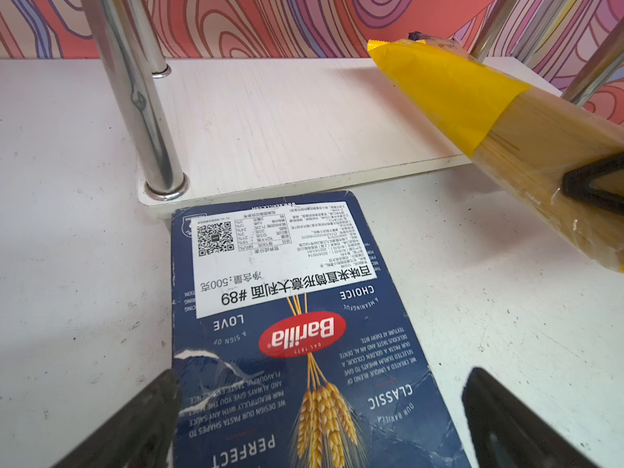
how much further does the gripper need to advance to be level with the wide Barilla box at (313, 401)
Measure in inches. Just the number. 1.2
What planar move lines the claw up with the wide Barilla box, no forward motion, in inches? left 0.1; down 2.1
